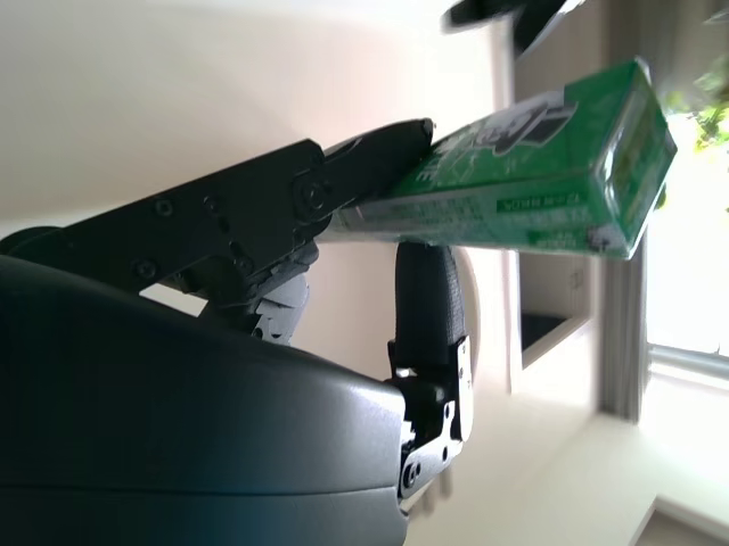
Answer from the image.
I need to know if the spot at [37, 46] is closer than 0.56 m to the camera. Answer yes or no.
Yes.
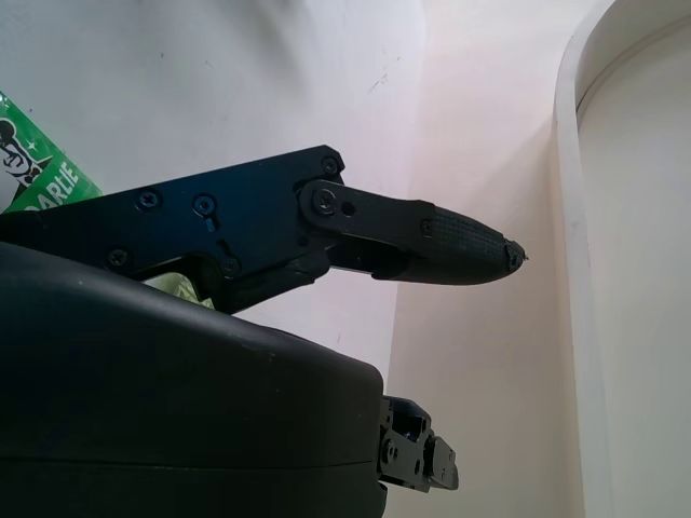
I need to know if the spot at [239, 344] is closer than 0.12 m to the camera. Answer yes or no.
Yes.
